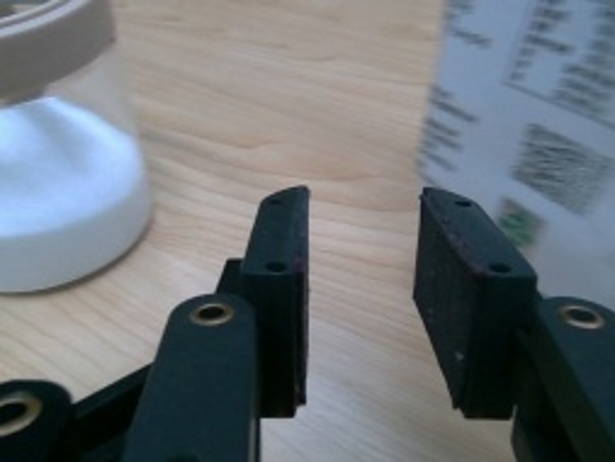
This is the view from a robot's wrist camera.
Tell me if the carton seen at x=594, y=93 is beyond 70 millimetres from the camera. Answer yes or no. yes
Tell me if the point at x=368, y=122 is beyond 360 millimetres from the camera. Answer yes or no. no
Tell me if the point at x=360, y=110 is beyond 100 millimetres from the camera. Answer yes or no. yes
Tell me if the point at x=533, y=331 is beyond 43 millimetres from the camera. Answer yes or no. yes
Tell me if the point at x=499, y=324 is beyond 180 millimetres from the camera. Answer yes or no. no
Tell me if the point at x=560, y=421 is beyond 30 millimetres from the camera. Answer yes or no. yes
